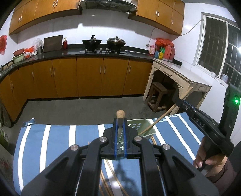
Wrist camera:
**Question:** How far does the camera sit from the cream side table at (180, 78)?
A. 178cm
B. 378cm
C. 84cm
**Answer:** C

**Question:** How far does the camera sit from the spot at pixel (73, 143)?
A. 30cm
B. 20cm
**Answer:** A

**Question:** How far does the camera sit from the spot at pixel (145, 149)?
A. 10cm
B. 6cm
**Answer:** B

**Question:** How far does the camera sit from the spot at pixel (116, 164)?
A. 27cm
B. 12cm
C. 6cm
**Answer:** A

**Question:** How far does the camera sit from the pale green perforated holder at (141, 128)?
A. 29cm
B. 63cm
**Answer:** A

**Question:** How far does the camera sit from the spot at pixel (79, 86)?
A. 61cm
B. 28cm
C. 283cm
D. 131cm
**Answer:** D

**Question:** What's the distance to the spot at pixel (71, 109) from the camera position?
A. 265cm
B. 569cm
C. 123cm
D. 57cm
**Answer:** C

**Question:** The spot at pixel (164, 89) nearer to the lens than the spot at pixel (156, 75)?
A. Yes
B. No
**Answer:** A

